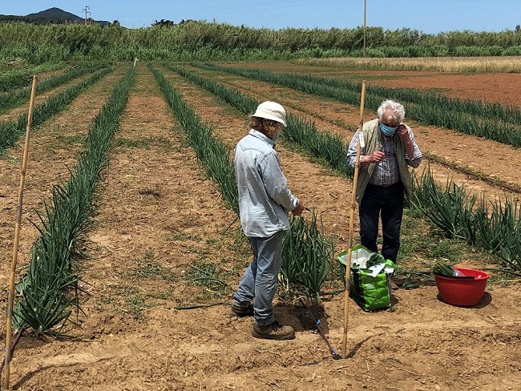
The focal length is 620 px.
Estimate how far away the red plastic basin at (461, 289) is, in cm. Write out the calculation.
Endpoints: (434, 277), (489, 277)
True size ≈ 36.6 cm
Size in pixels = 489 - 434 = 55 px
Depth = focal length × true size / size in pixels = 620 × 36.6 / 55 = 412.6 cm
